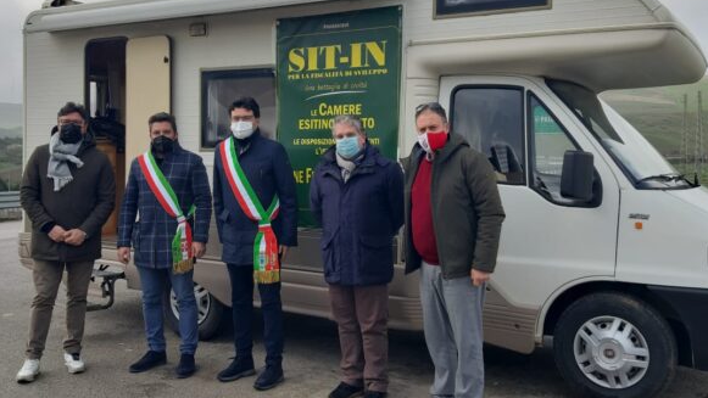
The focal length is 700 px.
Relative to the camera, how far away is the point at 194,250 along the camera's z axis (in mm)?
5226

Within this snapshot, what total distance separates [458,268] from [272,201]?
1565 mm

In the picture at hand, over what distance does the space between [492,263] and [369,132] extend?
1.66 meters

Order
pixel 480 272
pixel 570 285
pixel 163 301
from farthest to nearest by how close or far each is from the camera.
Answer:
1. pixel 163 301
2. pixel 570 285
3. pixel 480 272

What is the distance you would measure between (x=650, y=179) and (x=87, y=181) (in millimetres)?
4004

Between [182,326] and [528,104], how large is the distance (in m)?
3.05

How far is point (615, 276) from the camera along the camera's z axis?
4.56 meters

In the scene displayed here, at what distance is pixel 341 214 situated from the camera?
4.60 m

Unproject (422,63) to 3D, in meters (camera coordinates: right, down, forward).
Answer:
(0.49, -0.97, 5.02)

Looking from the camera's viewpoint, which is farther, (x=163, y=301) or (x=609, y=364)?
(x=163, y=301)

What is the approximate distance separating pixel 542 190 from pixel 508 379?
1557 mm

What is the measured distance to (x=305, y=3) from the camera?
528 centimetres

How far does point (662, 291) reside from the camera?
14.7 feet

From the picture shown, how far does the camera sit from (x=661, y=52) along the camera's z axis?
4.56 metres

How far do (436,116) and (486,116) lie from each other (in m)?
0.93

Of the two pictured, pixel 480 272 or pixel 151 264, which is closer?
pixel 480 272

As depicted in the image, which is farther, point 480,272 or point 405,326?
point 405,326

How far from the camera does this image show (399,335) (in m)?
6.56

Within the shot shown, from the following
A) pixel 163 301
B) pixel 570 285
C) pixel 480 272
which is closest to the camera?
pixel 480 272

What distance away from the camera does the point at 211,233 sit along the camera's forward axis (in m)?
5.97

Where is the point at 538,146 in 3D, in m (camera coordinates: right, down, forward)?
(1.25, -0.36, 4.81)

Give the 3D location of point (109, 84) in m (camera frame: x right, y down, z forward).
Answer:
(-2.56, -1.20, 7.22)

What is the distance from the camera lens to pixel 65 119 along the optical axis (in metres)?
5.17
